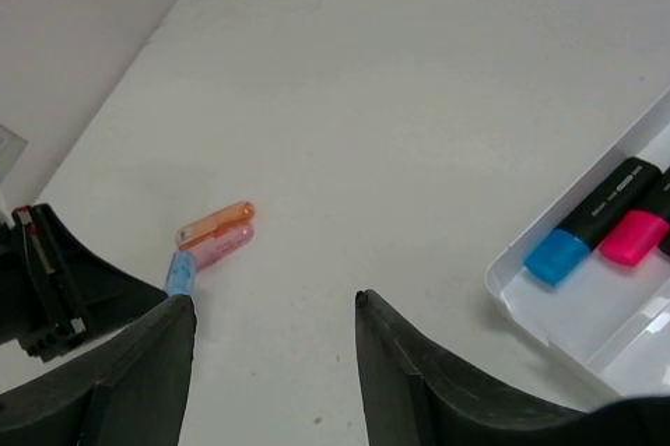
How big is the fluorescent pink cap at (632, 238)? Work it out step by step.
Real size ~ 3.8 cm
Opposite edges: (611, 260), (656, 215)
Apparent size = sqrt((656 - 611)**2 + (260 - 215)**2) = 64 px
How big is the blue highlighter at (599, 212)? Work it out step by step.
Real size ~ 10.5 cm
Opposite edges: (536, 277), (648, 164)
Apparent size = sqrt((648 - 536)**2 + (277 - 164)**2) = 159 px
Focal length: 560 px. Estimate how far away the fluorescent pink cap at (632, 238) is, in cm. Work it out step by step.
Distance from the camera = focal length * real size / apparent size = 560 * 3.8 / 64 = 33.2 cm
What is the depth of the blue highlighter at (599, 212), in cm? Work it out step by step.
Distance from the camera = focal length * real size / apparent size = 560 * 10.5 / 159 = 37.0 cm
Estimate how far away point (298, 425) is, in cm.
39.8
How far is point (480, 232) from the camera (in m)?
0.406
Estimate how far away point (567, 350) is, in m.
0.322
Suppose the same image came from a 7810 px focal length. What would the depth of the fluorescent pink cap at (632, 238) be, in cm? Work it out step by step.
Distance from the camera = focal length * real size / apparent size = 7810 * 3.8 / 64 = 463.7 cm
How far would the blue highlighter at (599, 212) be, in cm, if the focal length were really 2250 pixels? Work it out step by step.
Distance from the camera = focal length * real size / apparent size = 2250 * 10.5 / 159 = 148.6 cm
